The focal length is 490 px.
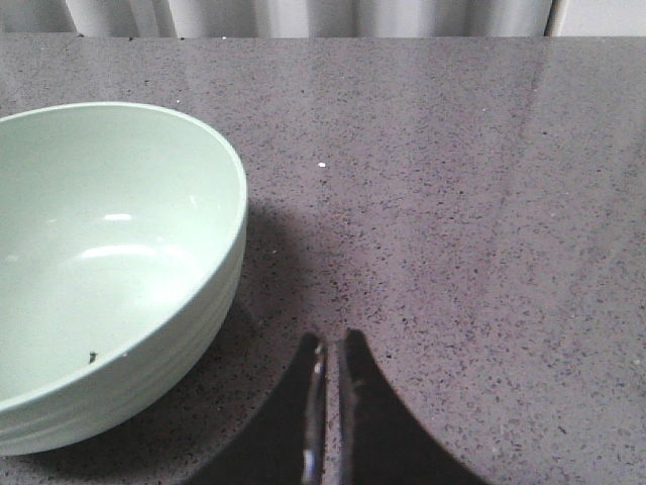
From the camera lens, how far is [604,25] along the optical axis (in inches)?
21.19

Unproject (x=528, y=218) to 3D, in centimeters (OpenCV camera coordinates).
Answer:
(14.0, -0.9, 34.5)

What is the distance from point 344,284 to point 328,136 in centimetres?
16.8

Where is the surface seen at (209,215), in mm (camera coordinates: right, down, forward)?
(-68, -9, 287)

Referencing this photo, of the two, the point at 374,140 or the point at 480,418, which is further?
the point at 374,140

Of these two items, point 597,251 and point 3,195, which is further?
point 597,251

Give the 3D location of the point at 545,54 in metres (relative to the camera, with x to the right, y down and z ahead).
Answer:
(0.230, -0.187, 0.524)

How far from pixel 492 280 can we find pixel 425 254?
4.4 cm

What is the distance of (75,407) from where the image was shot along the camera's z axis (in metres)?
0.173

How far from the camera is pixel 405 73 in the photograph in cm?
50.9

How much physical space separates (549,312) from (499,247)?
5.6 centimetres

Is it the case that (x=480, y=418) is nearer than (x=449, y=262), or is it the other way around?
(x=480, y=418)

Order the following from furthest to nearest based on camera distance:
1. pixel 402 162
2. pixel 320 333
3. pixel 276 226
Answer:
pixel 402 162 > pixel 276 226 > pixel 320 333

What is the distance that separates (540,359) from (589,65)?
14.35 inches

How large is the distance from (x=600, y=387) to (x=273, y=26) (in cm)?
51.9

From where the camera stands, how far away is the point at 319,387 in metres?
0.087

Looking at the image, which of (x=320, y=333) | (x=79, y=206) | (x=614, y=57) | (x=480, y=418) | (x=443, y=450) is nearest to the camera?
(x=443, y=450)

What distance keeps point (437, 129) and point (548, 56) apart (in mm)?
187

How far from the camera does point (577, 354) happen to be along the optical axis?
0.267 m

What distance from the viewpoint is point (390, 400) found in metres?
0.082

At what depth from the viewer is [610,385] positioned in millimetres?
254

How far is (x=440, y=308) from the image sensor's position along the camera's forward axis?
0.961 ft

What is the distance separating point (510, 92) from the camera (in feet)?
1.541
